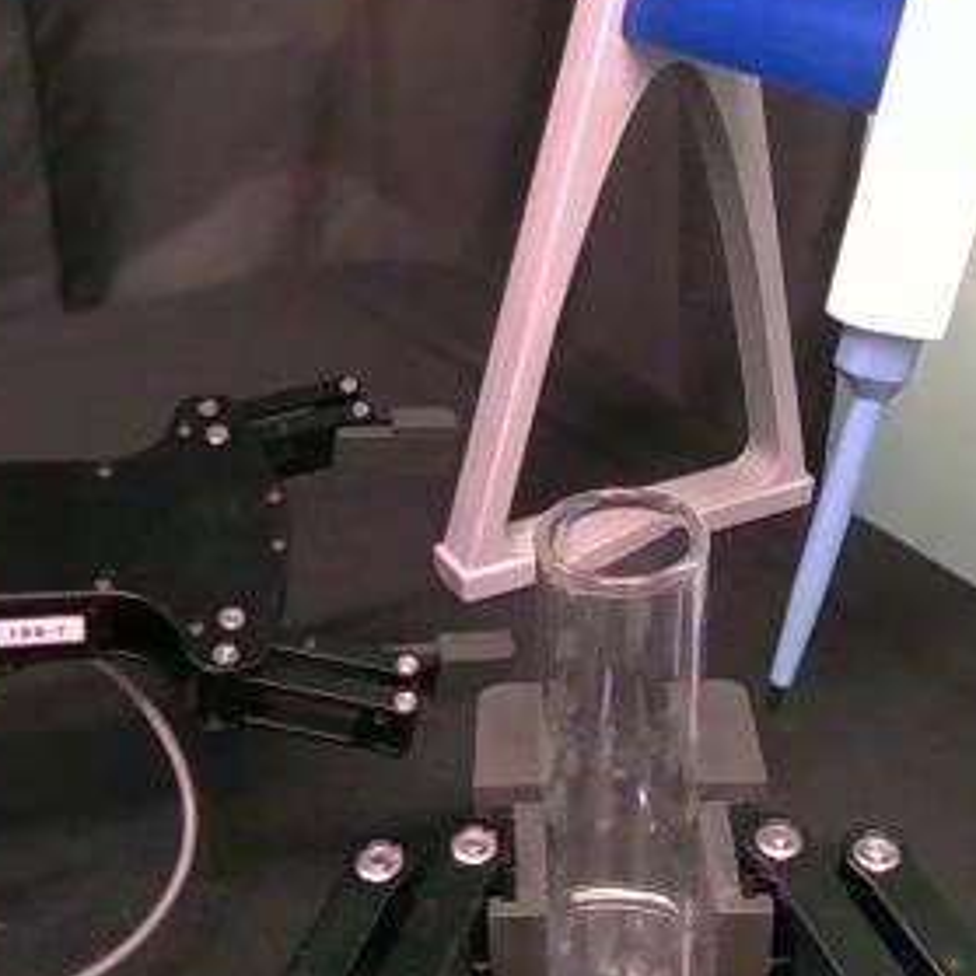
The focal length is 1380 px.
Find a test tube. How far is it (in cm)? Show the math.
Location: (617, 547)
Opposite edges: (549, 749), (696, 748)
Apparent size = √((696 - 549)² + (749 - 748)²) = 147 px
Physical size ≈ 1.5 cm
Depth = focal length × physical size / apparent size = 1380 × 1.5 / 147 = 14.1 cm
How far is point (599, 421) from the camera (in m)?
0.651
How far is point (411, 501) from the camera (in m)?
0.571
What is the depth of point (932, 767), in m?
0.425
